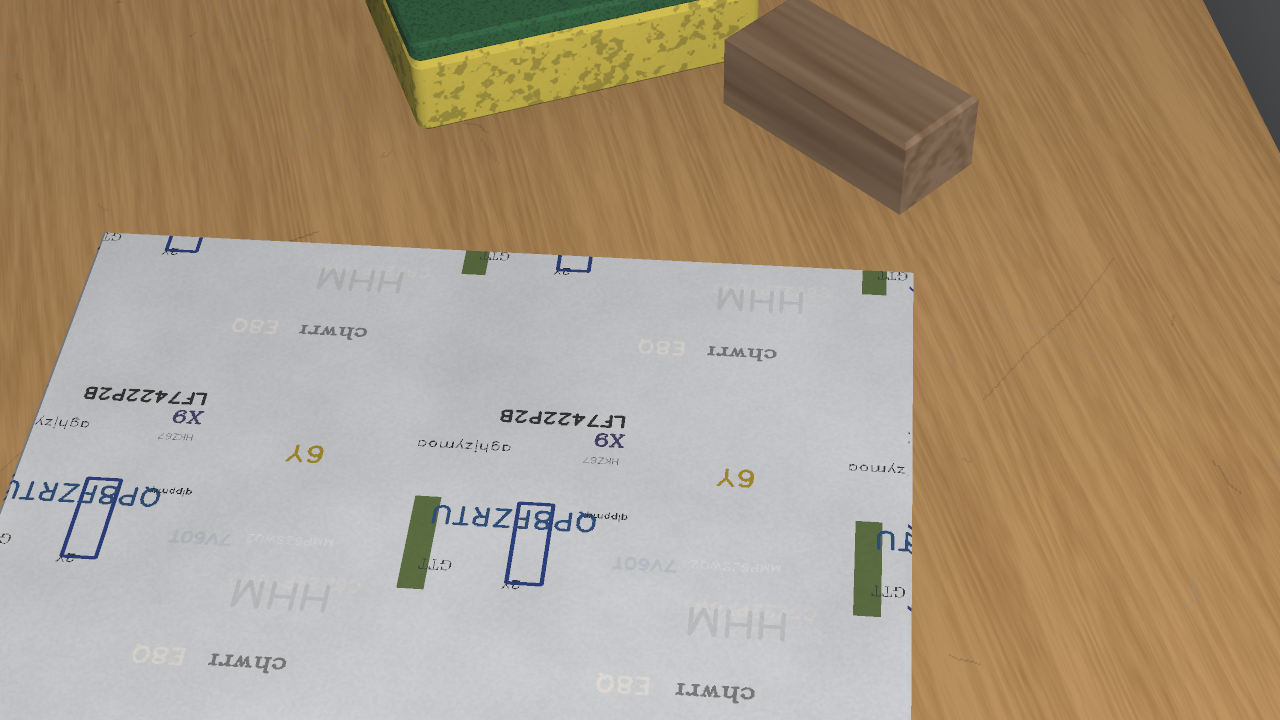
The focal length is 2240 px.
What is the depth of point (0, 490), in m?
0.51
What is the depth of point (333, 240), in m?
0.57
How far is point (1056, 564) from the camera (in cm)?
49.2
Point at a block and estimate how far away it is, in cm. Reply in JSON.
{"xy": [850, 103], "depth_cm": 56.6}
